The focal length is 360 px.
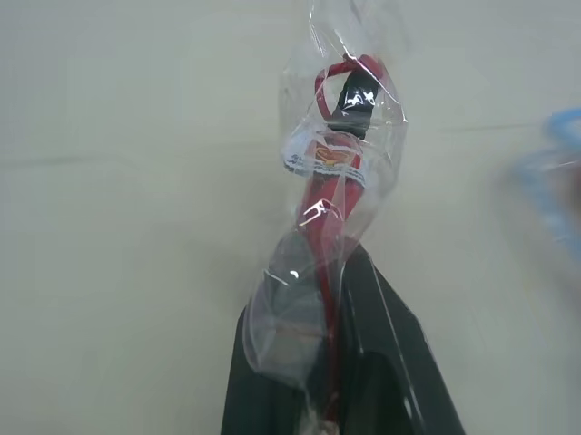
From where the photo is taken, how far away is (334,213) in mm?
81

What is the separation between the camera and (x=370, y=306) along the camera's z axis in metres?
0.066

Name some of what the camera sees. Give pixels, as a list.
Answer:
- small clear wrapper [331, 208]

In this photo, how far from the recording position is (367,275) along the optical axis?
0.230 ft

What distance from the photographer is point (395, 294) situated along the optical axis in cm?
6.8

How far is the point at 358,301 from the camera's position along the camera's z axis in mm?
66

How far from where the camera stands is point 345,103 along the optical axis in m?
0.105

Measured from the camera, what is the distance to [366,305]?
66 millimetres
